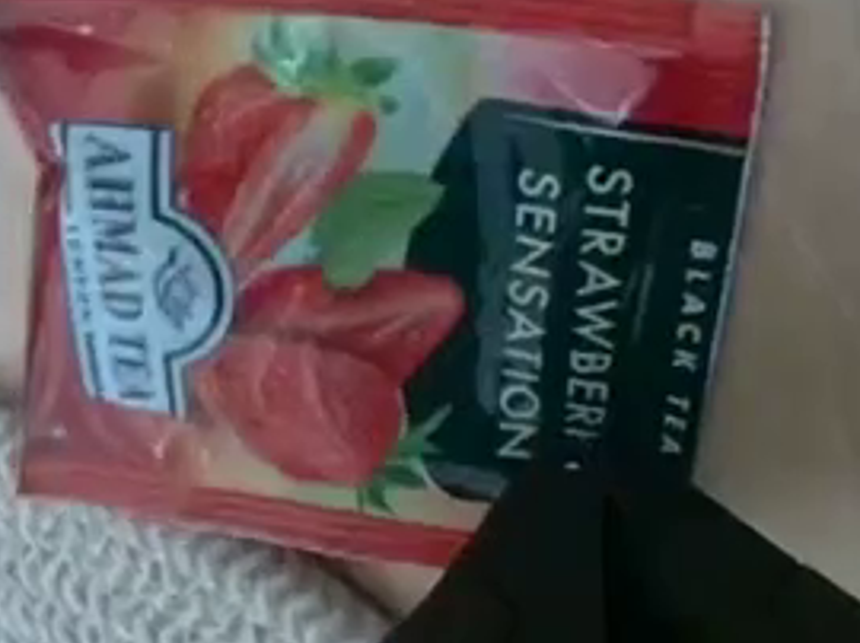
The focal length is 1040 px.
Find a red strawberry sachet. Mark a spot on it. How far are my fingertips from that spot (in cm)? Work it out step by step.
Where the fingertips would meet: pixel (579, 468), depth ≈ 11.0 cm
Red strawberry sachet: pixel (393, 183), depth ≈ 9.6 cm
Forward = object depth - fingertip depth = 9.6 - 11.0 = -1.4 cm
Right of the fingertips ≈ -1.9 cm
Down from the fingertips ≈ -2.9 cm
Total distance = √(forward² + right² + down²) = √((-1.4)² + (-1.9)² + (-2.9)²) = 3.7 cm
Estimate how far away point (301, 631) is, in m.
0.13
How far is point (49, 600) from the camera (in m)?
0.14
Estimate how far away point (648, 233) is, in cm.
9.3
